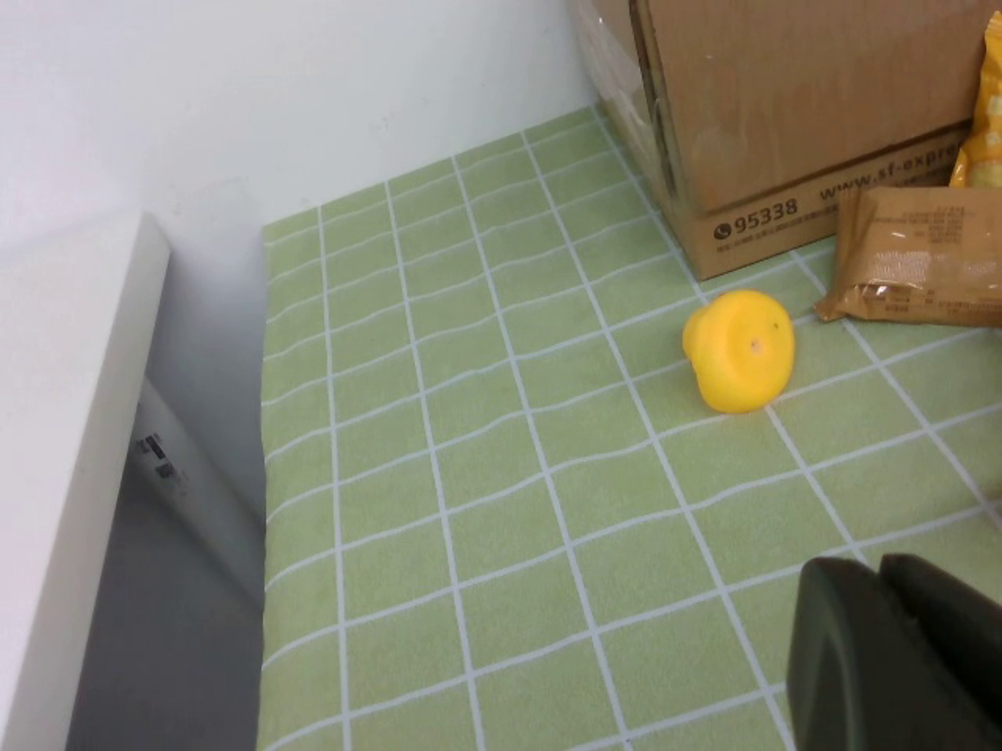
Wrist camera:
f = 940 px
The yellow toy measures 4.4 centimetres across.
As the crow flies, the brown packet at (924, 258) to the yellow toy at (739, 349) is 8.7 centimetres.
The z-distance from the camera to the brown packet is 39.1 centimetres.
Measured from the camera, the yellow toy is 38.3 centimetres away.
